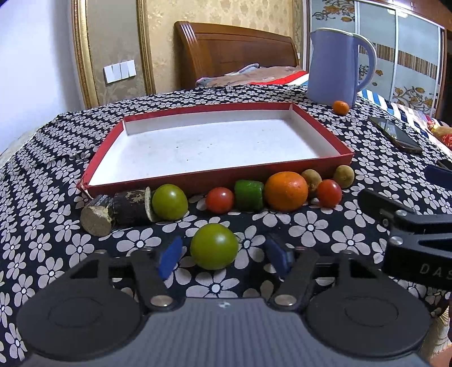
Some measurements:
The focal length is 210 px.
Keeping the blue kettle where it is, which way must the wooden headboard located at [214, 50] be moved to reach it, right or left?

right

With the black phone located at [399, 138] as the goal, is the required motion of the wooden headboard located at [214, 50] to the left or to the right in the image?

right

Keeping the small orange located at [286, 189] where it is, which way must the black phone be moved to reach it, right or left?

left

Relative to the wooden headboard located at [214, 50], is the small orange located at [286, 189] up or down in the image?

down

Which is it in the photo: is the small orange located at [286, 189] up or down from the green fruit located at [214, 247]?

up

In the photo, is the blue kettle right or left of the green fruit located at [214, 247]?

right

